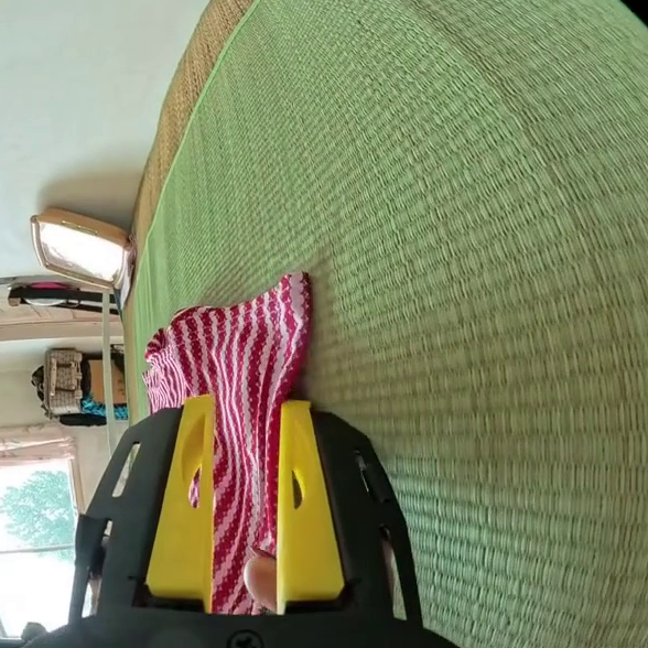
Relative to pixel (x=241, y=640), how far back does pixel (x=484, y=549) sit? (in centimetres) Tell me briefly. 3.6cm.
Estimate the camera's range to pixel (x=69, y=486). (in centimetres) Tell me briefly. Roughly 161.7cm.
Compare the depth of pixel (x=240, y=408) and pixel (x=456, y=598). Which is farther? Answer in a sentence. Pixel (x=240, y=408) is farther.
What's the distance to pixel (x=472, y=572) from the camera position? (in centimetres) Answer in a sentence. It's about 6.8cm away.
